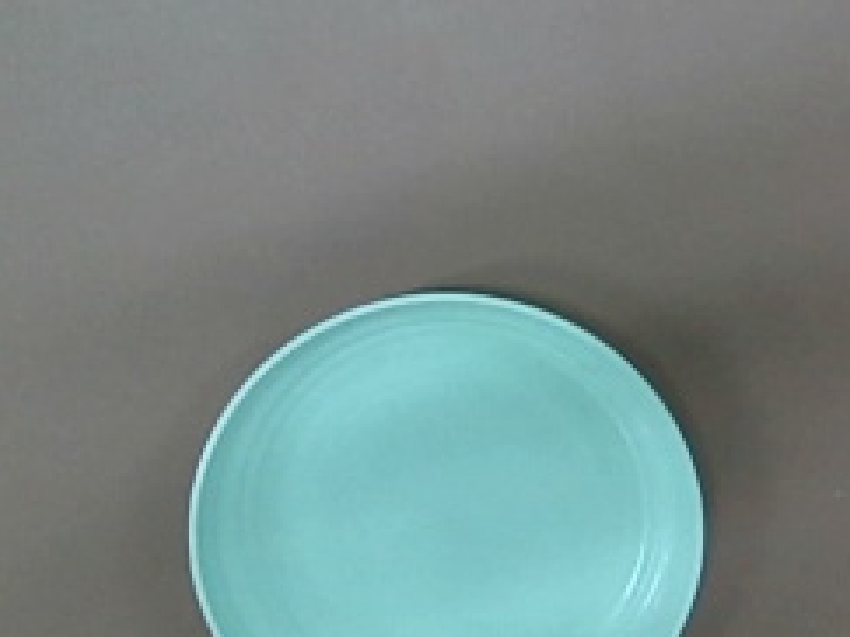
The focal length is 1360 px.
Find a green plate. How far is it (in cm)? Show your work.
Location: (445, 502)
Edges: (190, 533), (701, 533)
Size in the image = 701 - 190 = 511 px
True size ~ 19.8 cm
Distance from the camera = focal length * true size / size in the image = 1360 * 19.8 / 511 = 52.7 cm
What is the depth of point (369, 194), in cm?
51.8
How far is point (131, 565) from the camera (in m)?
0.542
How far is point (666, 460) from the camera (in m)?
0.530
